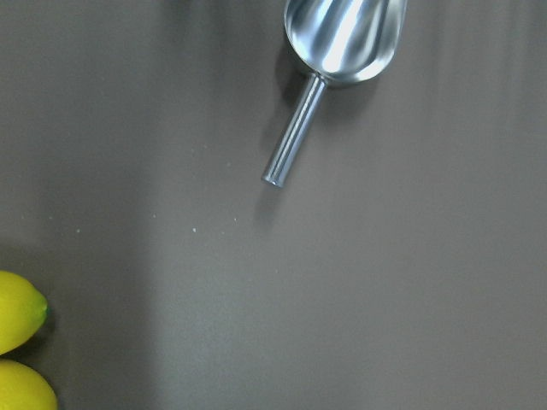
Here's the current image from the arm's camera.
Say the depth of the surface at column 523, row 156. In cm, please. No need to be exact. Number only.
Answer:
40
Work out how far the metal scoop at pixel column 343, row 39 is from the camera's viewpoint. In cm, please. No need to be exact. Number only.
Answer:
34
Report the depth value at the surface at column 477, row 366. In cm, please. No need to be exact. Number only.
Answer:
41
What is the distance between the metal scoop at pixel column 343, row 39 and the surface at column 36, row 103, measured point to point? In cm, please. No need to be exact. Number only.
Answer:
26
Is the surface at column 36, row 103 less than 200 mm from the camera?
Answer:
No.
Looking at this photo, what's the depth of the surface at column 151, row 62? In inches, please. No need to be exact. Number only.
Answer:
13
